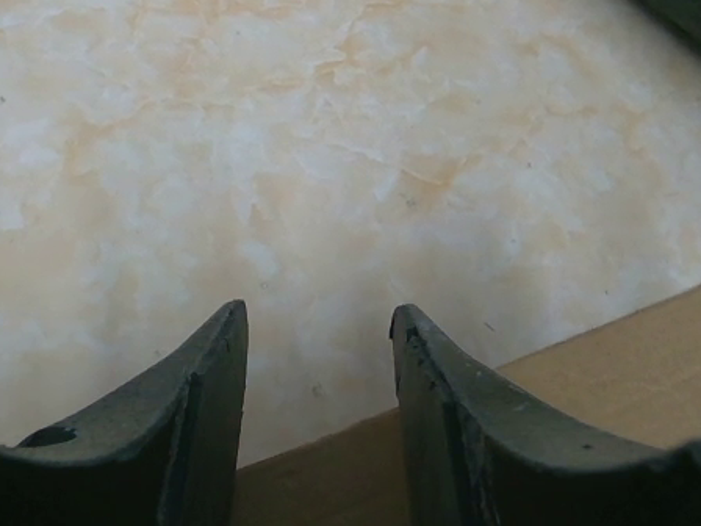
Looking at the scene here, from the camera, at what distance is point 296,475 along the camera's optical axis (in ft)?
0.44

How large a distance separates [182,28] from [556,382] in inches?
11.76

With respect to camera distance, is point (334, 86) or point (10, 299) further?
point (334, 86)

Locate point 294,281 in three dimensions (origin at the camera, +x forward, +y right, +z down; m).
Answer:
(0.327, -0.030, 0.009)

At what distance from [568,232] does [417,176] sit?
10.2 cm

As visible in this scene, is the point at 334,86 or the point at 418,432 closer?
the point at 418,432

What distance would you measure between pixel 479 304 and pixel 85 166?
22.9 centimetres

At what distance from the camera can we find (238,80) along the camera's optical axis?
35.2 centimetres

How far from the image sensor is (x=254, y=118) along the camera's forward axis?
348 millimetres

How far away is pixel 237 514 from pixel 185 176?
233 mm

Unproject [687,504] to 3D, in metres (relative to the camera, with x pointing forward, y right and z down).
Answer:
(0.037, 0.020, 0.014)

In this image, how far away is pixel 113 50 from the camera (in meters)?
0.34

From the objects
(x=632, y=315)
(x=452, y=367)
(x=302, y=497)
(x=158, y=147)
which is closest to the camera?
(x=452, y=367)

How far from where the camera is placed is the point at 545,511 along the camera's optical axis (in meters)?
0.05

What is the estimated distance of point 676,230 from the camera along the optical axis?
404 mm

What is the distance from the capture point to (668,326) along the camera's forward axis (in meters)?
0.17

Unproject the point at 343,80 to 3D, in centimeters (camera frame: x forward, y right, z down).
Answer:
(37.0, -0.5, -11.2)

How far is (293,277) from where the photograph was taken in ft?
1.07

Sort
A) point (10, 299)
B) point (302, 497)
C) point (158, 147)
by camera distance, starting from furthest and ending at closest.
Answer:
point (158, 147) → point (10, 299) → point (302, 497)

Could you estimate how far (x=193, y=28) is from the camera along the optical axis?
35.4 centimetres

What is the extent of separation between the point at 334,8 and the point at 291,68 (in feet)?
0.18

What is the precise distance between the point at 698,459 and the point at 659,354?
5.72 inches

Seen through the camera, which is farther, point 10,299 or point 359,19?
point 359,19
